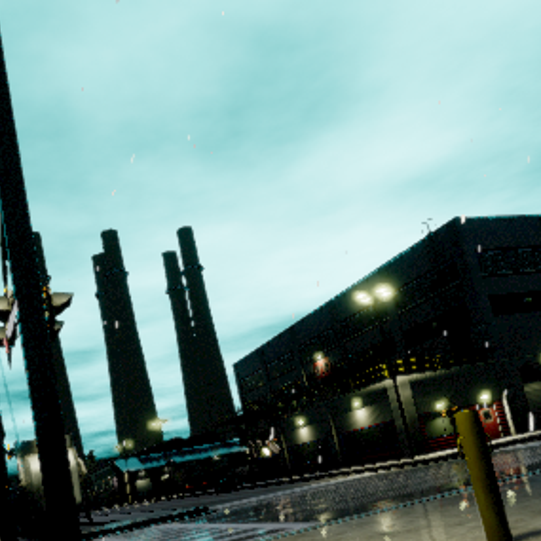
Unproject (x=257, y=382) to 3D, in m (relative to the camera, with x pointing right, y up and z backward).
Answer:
(-1.76, -13.90, -71.68)

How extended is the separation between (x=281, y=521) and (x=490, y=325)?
3061 centimetres

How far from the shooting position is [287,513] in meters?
16.0

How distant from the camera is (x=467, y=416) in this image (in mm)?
5446

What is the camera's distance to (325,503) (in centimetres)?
1678

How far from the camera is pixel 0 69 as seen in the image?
15.5ft

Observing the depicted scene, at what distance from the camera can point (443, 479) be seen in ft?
57.6

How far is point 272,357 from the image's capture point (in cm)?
6770

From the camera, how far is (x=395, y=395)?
119 feet

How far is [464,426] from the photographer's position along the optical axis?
5.44 metres

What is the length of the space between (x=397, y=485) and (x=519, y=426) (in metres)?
23.6

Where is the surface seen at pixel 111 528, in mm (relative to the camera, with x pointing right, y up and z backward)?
(-6179, -10027, -21617)

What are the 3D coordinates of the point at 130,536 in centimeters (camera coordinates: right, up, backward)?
(-479, -909, -1905)

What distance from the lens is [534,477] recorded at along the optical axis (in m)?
10.4
